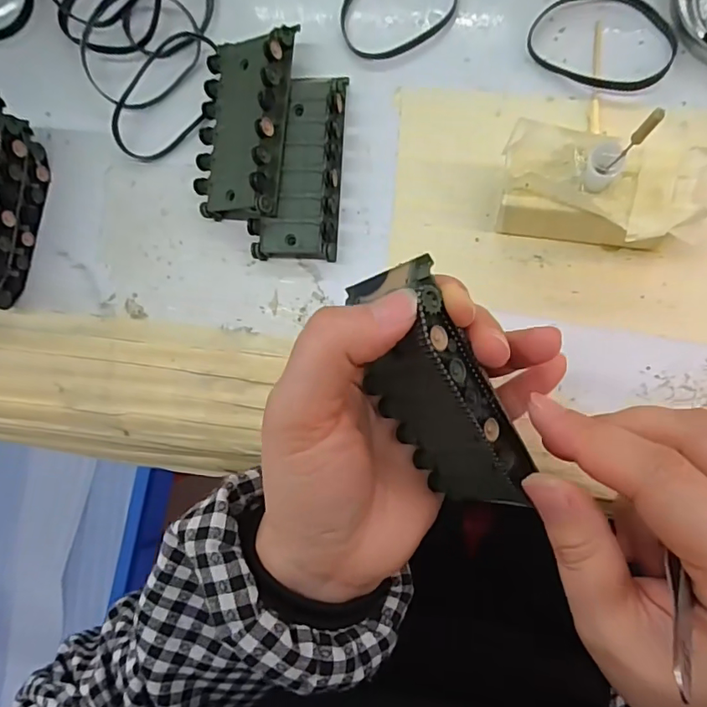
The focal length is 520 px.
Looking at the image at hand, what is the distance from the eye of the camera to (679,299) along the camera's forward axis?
0.236 m

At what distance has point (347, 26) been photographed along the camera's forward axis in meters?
0.298

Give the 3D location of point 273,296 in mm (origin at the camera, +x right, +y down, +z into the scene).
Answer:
(-40, -28, 284)

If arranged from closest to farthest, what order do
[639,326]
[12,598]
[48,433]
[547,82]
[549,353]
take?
[549,353], [639,326], [547,82], [48,433], [12,598]

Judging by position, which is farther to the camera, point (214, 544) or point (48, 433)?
point (48, 433)

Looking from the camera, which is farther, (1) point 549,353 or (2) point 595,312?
(2) point 595,312

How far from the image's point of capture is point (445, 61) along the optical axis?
283 millimetres

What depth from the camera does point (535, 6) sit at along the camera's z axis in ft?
0.903

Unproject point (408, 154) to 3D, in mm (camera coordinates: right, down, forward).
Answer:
(30, -100, 278)

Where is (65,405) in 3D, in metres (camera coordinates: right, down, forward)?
(-0.153, 0.030, 0.294)

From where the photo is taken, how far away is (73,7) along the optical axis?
333 millimetres

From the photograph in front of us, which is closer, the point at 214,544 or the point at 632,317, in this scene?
the point at 214,544

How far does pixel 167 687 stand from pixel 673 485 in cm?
20.6

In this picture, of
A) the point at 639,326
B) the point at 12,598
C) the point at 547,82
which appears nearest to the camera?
the point at 639,326

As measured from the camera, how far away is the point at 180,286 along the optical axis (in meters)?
0.298

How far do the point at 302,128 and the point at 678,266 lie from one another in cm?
19.8

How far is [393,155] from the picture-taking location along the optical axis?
0.281 meters

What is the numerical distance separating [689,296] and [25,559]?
716mm

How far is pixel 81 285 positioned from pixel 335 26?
0.196 metres

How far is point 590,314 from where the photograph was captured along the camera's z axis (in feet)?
0.798

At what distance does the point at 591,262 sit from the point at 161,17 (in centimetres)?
26.7

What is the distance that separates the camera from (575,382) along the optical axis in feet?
0.787

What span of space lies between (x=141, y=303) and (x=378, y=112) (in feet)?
0.536
